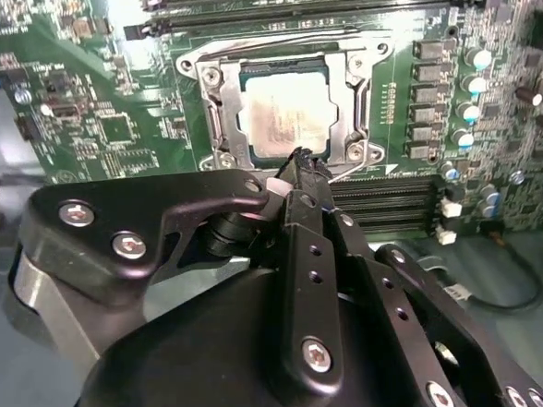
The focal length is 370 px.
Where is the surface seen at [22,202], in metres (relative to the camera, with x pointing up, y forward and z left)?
(0.001, 0.246, 0.167)

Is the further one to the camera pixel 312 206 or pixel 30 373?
pixel 30 373

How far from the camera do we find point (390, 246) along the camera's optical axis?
121 millimetres

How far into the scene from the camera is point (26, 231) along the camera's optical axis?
0.221 ft

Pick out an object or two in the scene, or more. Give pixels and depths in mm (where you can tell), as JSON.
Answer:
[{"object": "thin wire lever", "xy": [347, 173]}, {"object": "cpu cover", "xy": [227, 105], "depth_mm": 181}]

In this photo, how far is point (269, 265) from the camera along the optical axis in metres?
0.10

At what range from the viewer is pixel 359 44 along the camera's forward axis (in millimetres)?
167

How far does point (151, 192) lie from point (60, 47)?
135 mm

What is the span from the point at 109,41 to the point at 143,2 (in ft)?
0.09

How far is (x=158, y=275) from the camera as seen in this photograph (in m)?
0.09

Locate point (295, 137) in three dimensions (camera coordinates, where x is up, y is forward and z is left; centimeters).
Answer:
(3.4, 18.8, -1.2)

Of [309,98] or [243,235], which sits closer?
[243,235]

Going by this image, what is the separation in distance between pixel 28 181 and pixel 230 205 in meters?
0.20

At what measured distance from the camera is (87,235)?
0.220 ft

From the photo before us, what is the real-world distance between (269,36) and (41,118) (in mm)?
129

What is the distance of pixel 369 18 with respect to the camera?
162mm

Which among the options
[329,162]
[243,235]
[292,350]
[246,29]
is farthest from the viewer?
[329,162]

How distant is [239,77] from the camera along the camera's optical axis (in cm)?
17.3
